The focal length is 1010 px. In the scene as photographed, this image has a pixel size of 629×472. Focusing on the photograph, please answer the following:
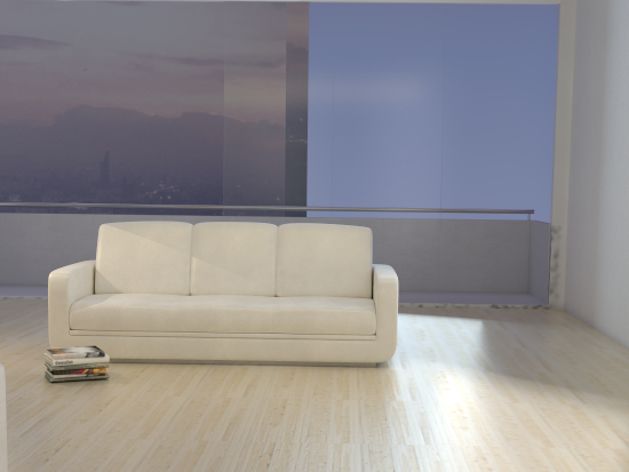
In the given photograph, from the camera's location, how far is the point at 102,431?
456 centimetres

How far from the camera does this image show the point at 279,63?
9.29 m

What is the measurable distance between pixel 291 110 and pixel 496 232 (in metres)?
2.19

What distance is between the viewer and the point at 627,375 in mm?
6075

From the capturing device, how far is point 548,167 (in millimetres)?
9262

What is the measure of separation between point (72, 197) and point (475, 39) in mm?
7014

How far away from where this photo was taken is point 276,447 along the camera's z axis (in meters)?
4.32

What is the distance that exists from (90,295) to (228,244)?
97cm

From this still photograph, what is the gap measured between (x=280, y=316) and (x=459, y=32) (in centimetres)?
408

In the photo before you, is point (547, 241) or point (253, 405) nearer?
point (253, 405)

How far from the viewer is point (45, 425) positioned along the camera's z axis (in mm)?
4655

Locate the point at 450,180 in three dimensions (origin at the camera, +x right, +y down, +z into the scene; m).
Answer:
(1.24, -0.51, 9.30)

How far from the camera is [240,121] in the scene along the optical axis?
9.33 meters

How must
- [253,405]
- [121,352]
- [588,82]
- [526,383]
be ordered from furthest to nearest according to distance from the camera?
[588,82], [121,352], [526,383], [253,405]

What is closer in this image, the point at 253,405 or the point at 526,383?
the point at 253,405

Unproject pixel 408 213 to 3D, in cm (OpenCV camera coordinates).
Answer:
(87, -21, 932)

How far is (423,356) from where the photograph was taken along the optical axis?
6684mm

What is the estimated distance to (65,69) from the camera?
1405cm

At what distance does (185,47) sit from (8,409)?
10857 millimetres

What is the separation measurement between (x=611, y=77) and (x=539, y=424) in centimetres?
388

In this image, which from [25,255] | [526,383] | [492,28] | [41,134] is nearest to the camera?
[526,383]

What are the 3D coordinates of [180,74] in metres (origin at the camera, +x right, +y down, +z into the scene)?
(-1.98, -2.37, 15.16)

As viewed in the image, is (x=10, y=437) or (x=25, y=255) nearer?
(x=10, y=437)
